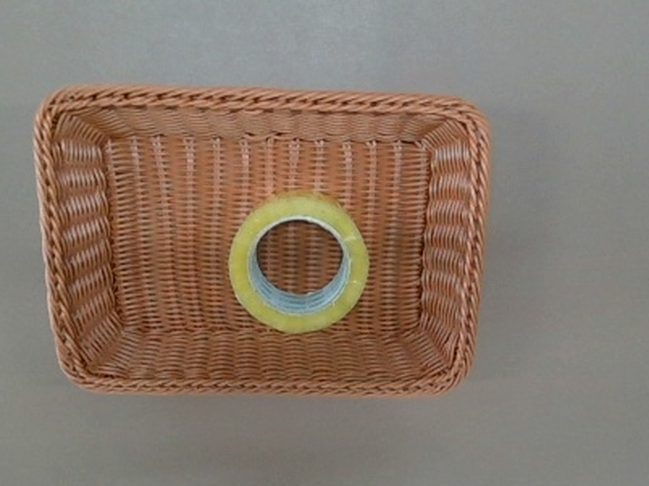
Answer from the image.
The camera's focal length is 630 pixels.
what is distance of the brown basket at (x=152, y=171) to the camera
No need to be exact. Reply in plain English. I'd estimate 0.53 metres.
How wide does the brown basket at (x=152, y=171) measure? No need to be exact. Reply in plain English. Somewhere near 0.24 metres.
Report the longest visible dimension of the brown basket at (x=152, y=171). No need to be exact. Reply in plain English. About 0.34 metres.
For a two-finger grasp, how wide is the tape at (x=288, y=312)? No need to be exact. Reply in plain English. I'd say 0.11 metres.
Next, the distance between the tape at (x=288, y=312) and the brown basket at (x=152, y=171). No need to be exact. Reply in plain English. Just about 0.16 metres.
